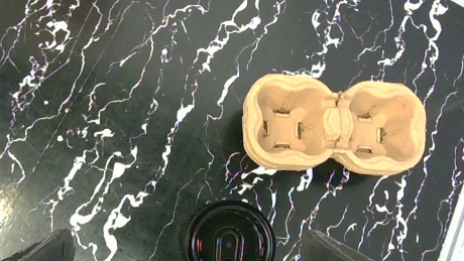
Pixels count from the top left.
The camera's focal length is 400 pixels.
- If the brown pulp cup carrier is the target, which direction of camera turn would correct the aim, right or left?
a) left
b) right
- b
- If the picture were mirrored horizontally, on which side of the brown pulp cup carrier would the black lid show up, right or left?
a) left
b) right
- b
